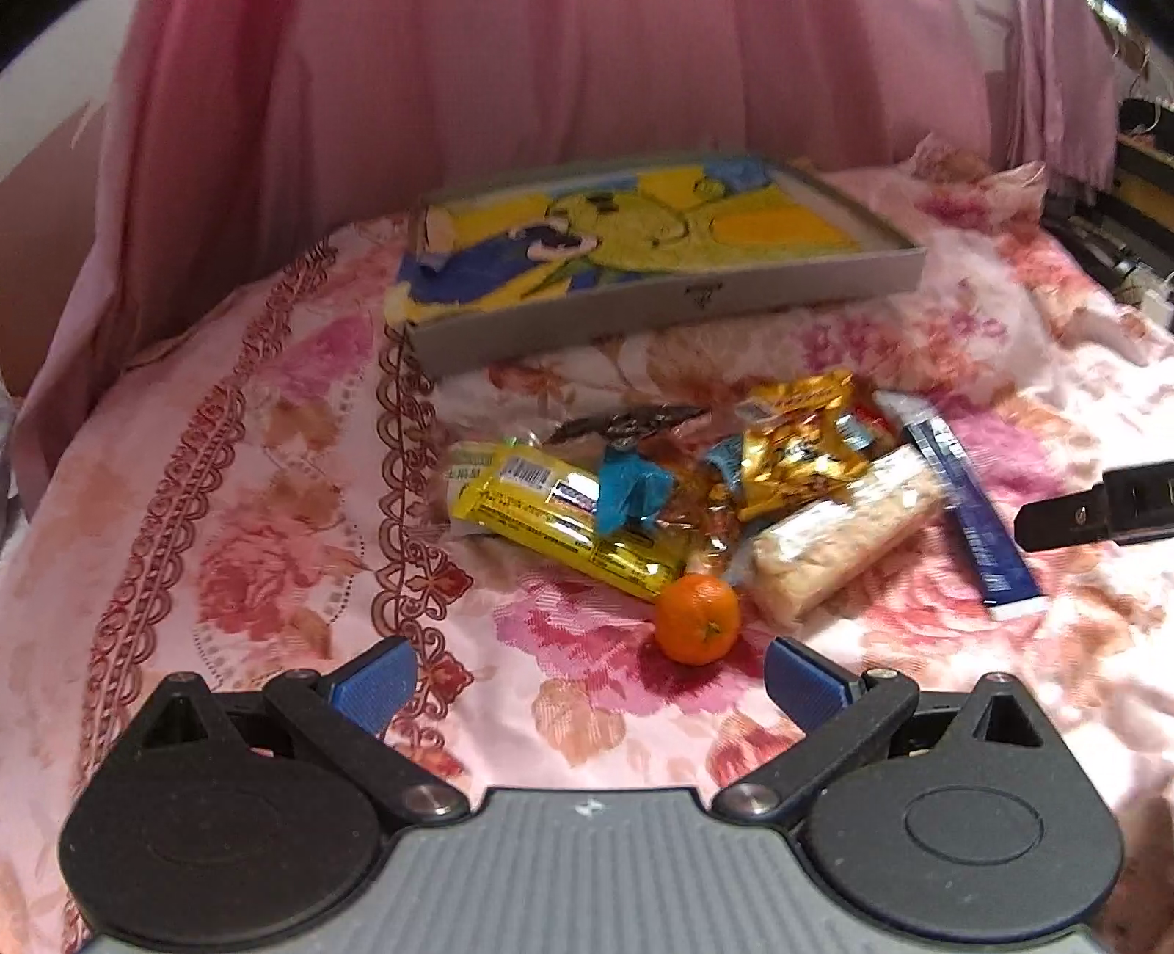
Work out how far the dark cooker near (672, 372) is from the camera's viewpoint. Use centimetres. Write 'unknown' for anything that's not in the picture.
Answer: unknown
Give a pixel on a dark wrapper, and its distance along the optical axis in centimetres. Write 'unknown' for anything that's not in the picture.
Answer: (632, 426), 28.4 cm
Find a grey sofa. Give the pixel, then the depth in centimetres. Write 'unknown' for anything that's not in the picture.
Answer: unknown
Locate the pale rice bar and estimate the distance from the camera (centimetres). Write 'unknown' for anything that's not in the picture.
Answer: (844, 544), 22.1 cm
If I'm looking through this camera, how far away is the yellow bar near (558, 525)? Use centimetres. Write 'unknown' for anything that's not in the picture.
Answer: 24.8
